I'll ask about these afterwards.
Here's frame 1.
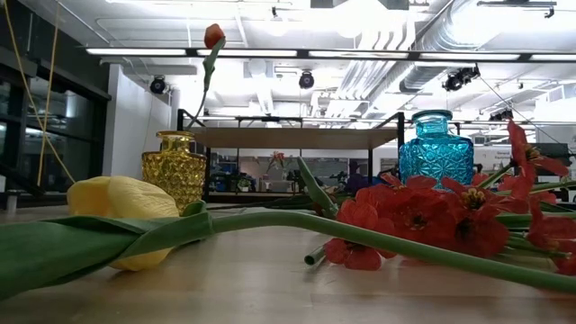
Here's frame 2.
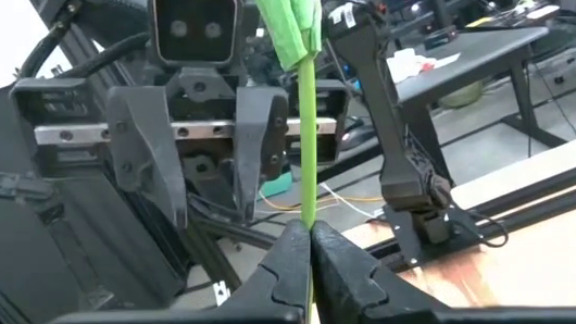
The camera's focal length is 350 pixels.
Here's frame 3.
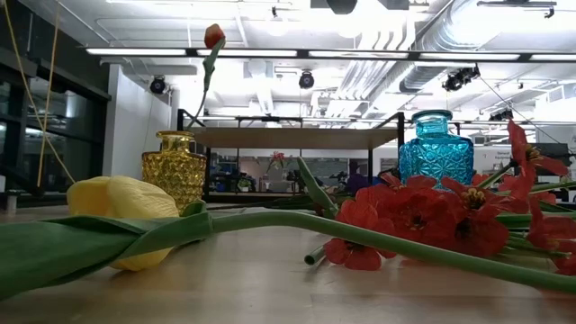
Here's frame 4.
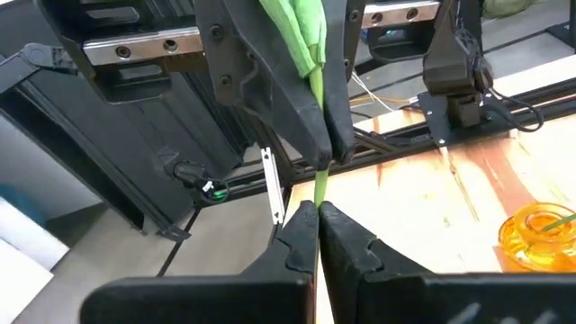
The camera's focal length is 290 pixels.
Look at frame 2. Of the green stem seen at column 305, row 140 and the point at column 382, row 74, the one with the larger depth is the point at column 382, row 74.
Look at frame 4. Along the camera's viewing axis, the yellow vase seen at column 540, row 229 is 25.5 centimetres out.
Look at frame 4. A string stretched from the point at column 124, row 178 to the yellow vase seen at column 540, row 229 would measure 229.4 centimetres.
